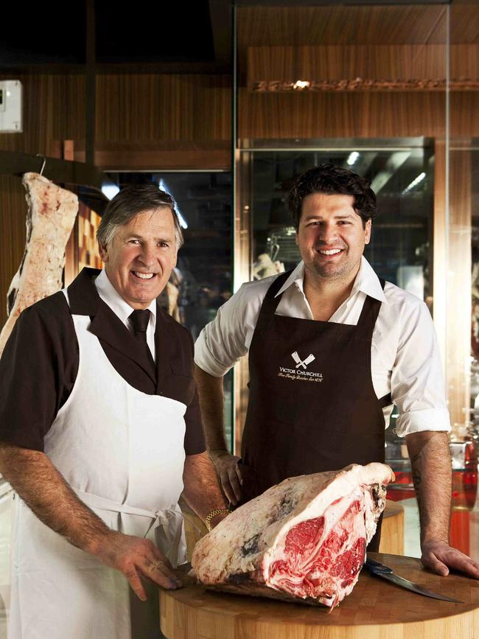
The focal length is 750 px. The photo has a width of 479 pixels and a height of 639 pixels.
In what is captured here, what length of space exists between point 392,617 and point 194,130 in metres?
3.51

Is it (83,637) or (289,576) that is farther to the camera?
(83,637)

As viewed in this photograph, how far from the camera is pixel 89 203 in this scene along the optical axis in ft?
11.3

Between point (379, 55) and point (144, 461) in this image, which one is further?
point (379, 55)

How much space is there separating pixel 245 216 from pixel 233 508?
1728 mm

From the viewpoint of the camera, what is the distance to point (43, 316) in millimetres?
1526

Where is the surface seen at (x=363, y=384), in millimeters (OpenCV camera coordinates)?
(324, 169, 1955)

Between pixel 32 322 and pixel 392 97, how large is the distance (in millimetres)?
2570

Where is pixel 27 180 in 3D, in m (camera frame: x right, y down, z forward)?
(-0.81, -0.53, 2.85)

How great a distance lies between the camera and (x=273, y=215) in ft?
11.6

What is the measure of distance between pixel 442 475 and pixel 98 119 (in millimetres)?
3166

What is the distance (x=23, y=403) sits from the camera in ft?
4.75

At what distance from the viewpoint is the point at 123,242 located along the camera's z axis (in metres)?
1.66

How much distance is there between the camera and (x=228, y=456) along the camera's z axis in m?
2.28

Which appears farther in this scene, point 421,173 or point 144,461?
point 421,173

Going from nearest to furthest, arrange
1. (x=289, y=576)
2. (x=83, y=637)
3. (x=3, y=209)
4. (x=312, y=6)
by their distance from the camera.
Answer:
(x=289, y=576) → (x=83, y=637) → (x=312, y=6) → (x=3, y=209)

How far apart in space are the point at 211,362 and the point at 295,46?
179cm

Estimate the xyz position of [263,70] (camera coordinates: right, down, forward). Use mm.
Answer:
(112, -1168, 3516)

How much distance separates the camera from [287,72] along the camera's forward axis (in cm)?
353

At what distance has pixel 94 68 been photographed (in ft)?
10.5

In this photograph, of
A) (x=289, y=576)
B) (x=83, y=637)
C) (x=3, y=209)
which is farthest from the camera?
(x=3, y=209)

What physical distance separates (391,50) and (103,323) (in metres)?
2.49

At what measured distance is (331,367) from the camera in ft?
6.43
